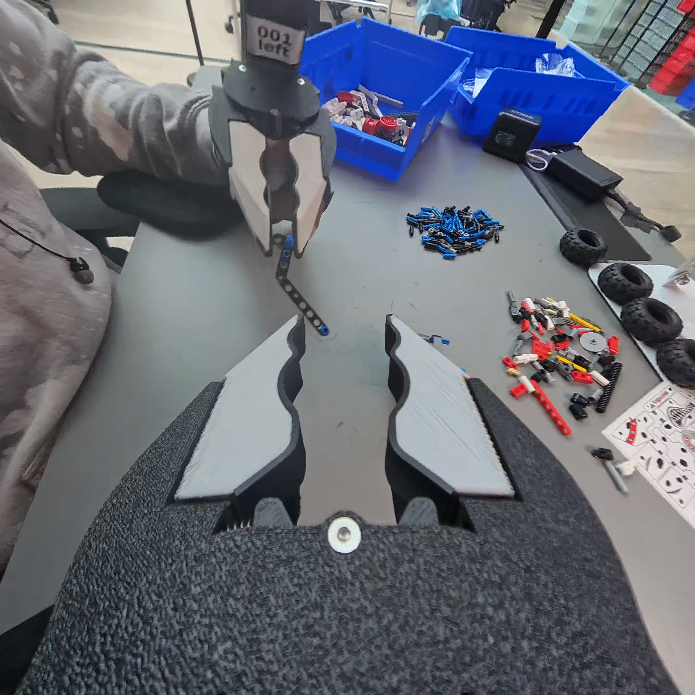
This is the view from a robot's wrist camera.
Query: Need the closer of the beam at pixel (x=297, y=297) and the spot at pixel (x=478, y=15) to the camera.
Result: That would be the beam at pixel (x=297, y=297).
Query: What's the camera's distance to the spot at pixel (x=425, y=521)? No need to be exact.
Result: About 6 cm from the camera.
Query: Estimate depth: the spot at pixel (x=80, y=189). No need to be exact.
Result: It's about 43 cm away.
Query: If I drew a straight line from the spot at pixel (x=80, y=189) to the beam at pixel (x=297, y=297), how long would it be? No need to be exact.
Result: About 44 cm apart.
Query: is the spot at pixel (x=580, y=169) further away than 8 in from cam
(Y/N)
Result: Y.
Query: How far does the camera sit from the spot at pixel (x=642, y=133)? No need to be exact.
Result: About 266 cm from the camera.
